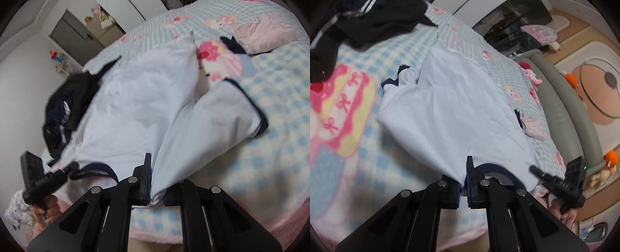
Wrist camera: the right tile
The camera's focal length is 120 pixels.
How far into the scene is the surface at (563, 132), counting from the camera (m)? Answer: ~0.714 m
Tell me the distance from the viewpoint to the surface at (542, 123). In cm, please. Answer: ~71.4 cm
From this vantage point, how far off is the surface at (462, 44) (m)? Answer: ~0.524 m
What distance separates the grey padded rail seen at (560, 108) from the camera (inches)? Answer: ~31.3 in
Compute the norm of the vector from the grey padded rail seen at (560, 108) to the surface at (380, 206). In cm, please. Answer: ~122.9 cm
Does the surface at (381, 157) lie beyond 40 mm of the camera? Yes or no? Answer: yes
